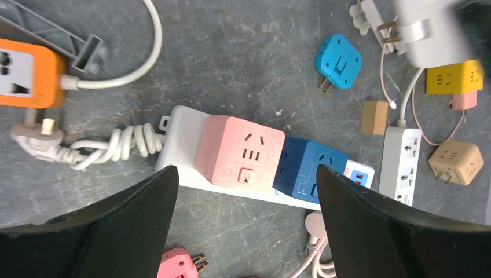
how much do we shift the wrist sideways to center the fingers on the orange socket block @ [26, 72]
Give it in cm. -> For the orange socket block @ [26, 72]: 16.9 centimeters left.
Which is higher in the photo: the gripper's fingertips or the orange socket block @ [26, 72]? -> In the photo, the orange socket block @ [26, 72] appears higher than the gripper's fingertips.
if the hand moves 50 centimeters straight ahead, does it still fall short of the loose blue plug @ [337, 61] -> No.
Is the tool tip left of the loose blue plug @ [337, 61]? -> Yes.
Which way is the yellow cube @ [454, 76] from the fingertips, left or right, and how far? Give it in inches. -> Something like 13.2 inches right.
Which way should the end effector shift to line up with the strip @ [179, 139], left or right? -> Pretty sure it's left.
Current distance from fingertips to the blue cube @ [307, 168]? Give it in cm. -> Close to 11.1 centimeters.
